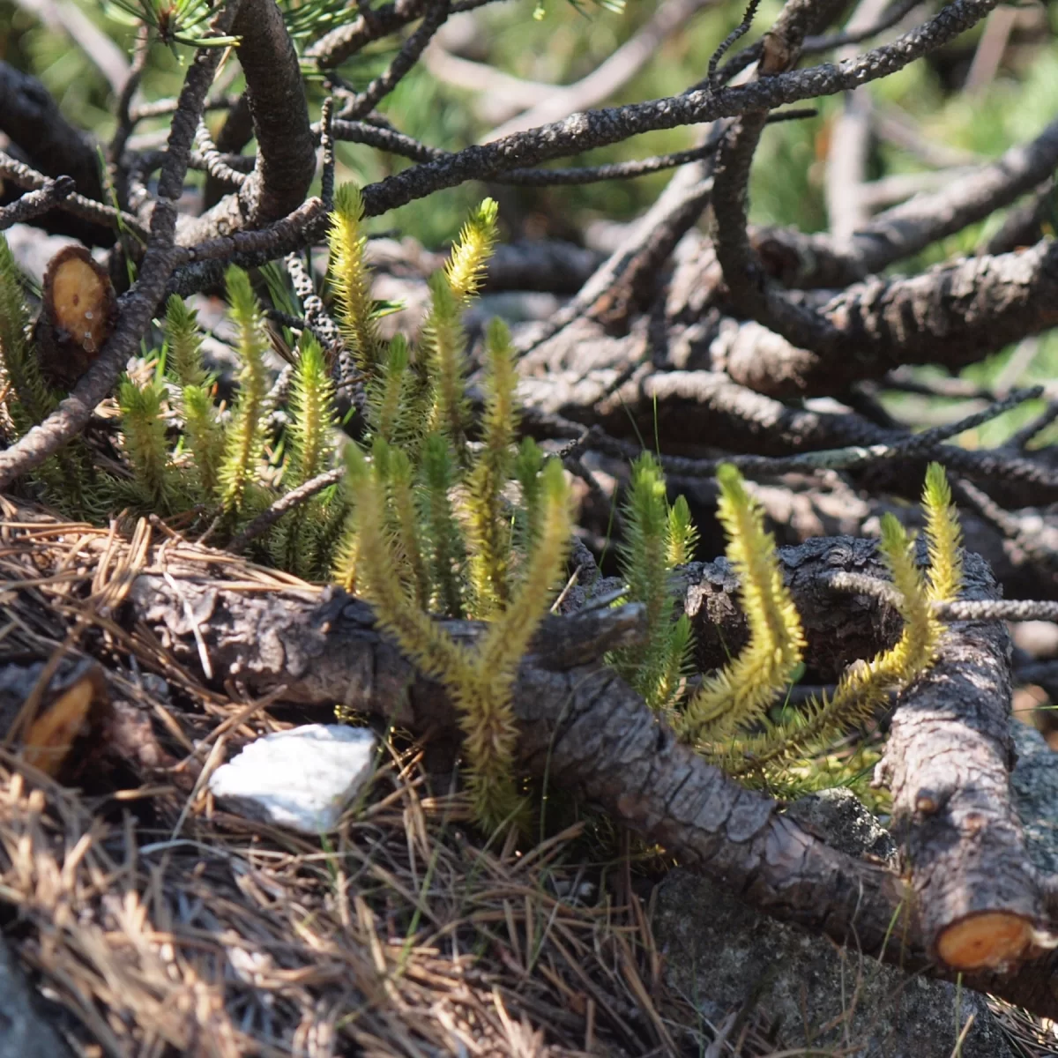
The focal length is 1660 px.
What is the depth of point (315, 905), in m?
0.42
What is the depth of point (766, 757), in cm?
47.1
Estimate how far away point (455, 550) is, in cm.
45.9
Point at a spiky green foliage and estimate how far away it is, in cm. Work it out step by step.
Position in the image: (449, 657)
Edge pixels: (429, 438), (518, 815)
Size in pixels = √((518 - 429)² + (815 - 438)²) = 387 px
Real size ≈ 9.9 cm
Distance = focal length × real size / size in pixels = 1660 × 9.9 / 387 = 42.5 cm
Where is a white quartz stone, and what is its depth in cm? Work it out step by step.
Position in the image: (298, 777)
Edge pixels: (213, 795), (372, 756)
Size in pixels = √((372 - 213)² + (795 - 756)²) = 164 px
Real size ≈ 4.3 cm
Distance = focal length × real size / size in pixels = 1660 × 4.3 / 164 = 43.5 cm
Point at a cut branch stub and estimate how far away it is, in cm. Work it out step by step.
Position in the image: (964, 797)
Edge pixels: (972, 555), (974, 968)
Size in pixels = √((974 - 972)² + (968 - 555)²) = 413 px
Real size ≈ 10.7 cm
Distance = focal length × real size / size in pixels = 1660 × 10.7 / 413 = 43.0 cm
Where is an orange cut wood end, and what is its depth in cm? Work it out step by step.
Position in the image: (62, 724)
Edge pixels: (33, 765), (97, 672)
Size in pixels = √((97 - 33)² + (765 - 672)²) = 113 px
Real size ≈ 2.8 cm
Distance = focal length × real size / size in pixels = 1660 × 2.8 / 113 = 41.1 cm
